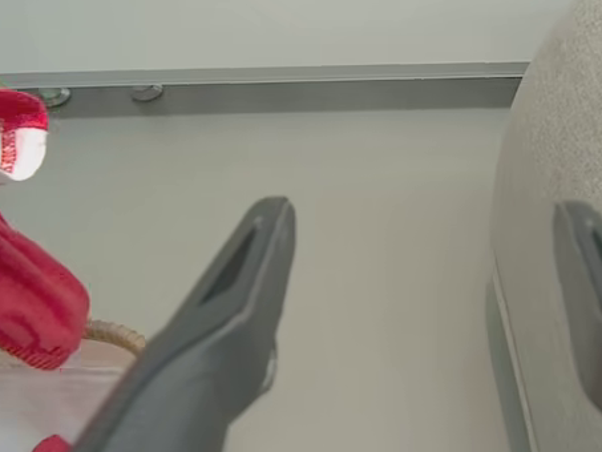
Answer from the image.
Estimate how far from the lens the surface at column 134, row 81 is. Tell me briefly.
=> About 0.742 m.
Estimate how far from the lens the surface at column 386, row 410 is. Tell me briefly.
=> About 0.525 m.
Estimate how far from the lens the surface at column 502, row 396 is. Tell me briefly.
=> About 0.516 m.
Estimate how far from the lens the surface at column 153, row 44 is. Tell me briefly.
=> About 0.700 m.
